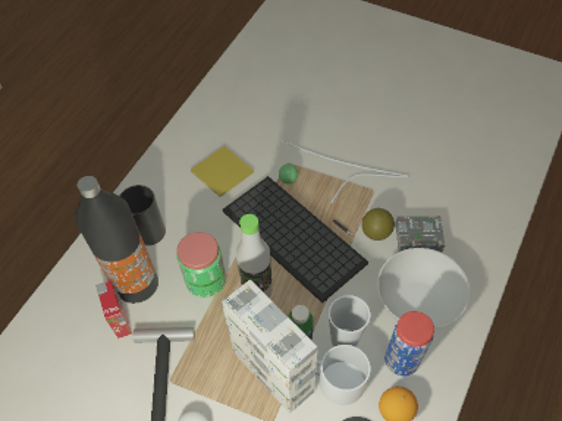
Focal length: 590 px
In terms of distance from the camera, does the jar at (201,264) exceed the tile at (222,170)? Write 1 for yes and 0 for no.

0

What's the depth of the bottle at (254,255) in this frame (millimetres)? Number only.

1011

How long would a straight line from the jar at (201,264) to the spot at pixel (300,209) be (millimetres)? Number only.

284

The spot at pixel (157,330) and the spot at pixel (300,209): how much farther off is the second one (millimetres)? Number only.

170

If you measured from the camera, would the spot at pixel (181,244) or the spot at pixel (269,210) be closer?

spot at pixel (181,244)

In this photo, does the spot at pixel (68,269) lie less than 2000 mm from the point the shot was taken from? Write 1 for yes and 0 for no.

1

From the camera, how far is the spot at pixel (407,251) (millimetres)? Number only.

1144

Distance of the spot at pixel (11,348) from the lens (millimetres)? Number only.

1093

